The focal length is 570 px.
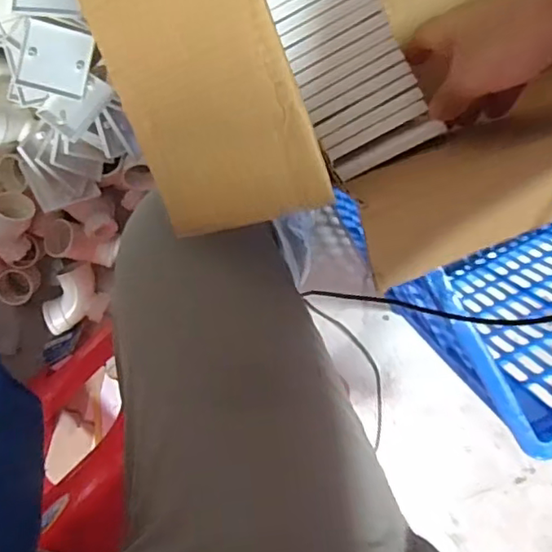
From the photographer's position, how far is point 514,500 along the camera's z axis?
108.4 cm

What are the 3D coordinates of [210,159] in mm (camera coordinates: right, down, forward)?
(-40, -72, 339)

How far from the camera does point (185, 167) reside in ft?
1.145

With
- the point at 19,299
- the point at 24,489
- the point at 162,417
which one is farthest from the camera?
the point at 19,299

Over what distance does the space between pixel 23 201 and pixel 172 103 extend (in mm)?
500

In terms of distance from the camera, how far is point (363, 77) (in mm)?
395

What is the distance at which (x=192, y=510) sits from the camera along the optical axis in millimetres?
384

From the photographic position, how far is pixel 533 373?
2.242 ft

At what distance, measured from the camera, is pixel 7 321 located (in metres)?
0.898

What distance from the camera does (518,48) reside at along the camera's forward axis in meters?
0.285

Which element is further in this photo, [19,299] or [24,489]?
[19,299]

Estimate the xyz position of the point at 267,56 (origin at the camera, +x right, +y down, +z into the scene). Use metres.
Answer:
(-0.005, -0.118, 0.297)

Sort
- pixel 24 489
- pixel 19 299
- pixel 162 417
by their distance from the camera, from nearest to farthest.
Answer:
pixel 24 489, pixel 162 417, pixel 19 299

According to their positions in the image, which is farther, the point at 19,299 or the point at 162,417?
the point at 19,299

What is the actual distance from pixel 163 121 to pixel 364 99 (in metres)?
0.145

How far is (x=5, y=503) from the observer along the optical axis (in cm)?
31.8

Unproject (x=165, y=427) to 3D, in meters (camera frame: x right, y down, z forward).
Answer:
(-0.077, 0.100, 0.395)

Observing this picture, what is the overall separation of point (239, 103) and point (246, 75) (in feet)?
0.055

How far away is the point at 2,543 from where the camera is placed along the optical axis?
0.313m

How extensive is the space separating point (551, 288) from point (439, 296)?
1.135ft

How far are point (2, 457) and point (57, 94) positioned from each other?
49.9 cm

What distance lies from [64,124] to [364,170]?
1.431 ft
